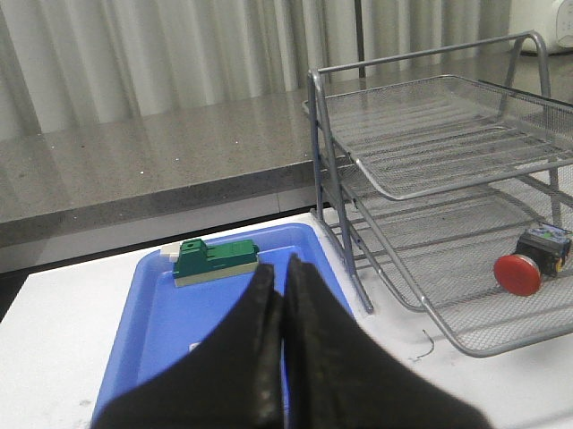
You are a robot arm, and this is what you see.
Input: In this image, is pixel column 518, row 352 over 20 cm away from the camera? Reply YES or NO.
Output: YES
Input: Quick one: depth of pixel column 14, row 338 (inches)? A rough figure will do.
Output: About 22 in
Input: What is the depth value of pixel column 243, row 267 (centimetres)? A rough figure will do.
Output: About 61 cm
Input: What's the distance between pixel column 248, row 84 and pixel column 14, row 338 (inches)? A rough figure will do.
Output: About 36 in
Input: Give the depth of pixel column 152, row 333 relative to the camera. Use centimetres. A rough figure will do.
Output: About 53 cm
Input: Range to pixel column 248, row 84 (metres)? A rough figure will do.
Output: About 1.28 m
